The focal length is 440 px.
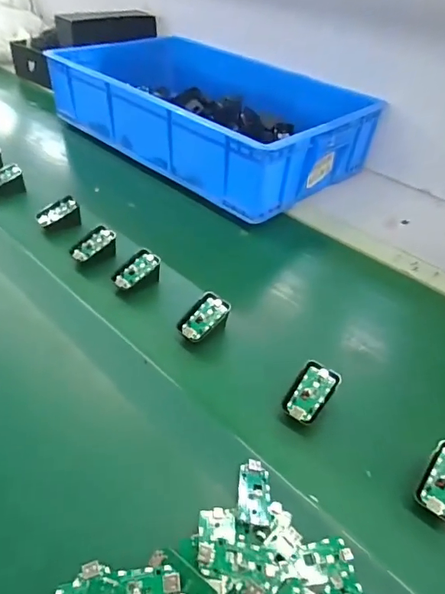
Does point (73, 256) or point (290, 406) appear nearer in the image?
point (290, 406)

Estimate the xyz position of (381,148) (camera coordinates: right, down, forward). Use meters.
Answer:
(0.380, -0.356, 1.056)

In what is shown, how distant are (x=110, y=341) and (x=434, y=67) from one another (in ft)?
2.71

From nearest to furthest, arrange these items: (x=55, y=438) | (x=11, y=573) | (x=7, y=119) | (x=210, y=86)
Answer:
1. (x=11, y=573)
2. (x=55, y=438)
3. (x=210, y=86)
4. (x=7, y=119)

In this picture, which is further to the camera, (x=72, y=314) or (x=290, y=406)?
(x=72, y=314)

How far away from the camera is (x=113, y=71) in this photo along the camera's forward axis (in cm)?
109.7

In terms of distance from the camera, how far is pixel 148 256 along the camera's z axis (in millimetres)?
640

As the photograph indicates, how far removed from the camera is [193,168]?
0.80 m

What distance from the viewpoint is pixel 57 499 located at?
0.48m

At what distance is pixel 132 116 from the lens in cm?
87.1

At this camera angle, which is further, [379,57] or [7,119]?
[7,119]

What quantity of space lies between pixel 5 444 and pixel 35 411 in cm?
4.6

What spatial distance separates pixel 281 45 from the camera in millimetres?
1129

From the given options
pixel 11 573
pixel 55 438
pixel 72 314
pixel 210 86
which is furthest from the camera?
pixel 210 86

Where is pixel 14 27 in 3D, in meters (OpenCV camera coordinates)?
(-0.632, -0.818, 1.337)

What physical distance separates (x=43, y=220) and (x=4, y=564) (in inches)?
19.17

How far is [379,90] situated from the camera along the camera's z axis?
39.98 inches

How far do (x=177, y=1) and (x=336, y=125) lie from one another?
0.73m

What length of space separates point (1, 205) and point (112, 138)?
10.72 inches

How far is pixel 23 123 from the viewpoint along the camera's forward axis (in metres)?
1.78

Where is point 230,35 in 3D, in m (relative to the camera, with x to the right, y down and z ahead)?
(0.022, -0.704, 1.188)

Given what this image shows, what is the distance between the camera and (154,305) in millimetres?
630

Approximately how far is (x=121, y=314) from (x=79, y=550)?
0.940 feet
